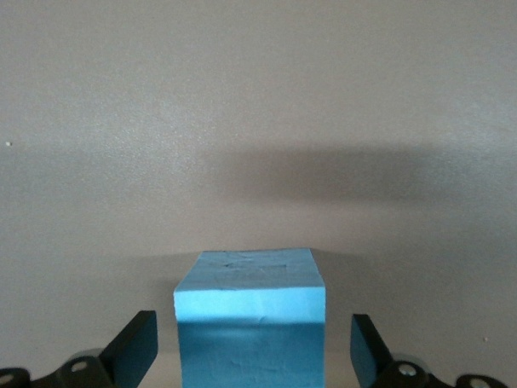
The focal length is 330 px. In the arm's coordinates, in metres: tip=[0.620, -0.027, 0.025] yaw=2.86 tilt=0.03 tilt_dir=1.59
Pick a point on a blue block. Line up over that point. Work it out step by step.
Blue block: at (250, 307)
Where the gripper would land: (254, 333)
Offset right in the image ~ 0.001 m
Offset up in the image ~ 0.027 m
Image right, in the arm's axes = (cos(yaw), sin(yaw)) = (cos(2.86), sin(2.86)) = (-0.961, 0.278)
Image up, in the arm's axes = (-sin(yaw), cos(yaw)) = (-0.278, -0.961)
Move = offset right * image right + offset up * image up = 0.001 * (-0.961, 0.278) + 0.027 * (-0.278, -0.961) = (-0.008, -0.026) m
Goal = tip + move = (0.620, -0.027) + (-0.008, -0.026) = (0.612, -0.053) m
Distance to move = sqrt((-0.008)**2 + (-0.026)**2) = 0.027 m
Already lined up (within 0.02 m)? 0.027 >= 0.02, so no
